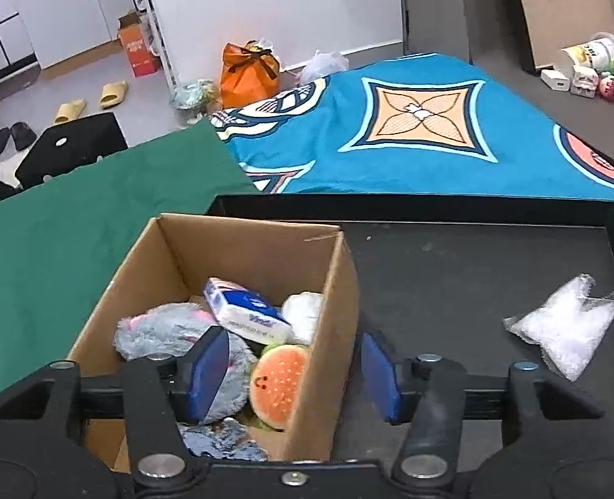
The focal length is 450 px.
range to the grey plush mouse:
27.6 centimetres
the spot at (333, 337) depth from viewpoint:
27.1 centimetres
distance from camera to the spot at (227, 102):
138.9 centimetres
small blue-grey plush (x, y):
(222, 437)
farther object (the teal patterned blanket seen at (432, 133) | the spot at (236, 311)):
The teal patterned blanket seen at (432, 133)
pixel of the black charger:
Black charger not visible
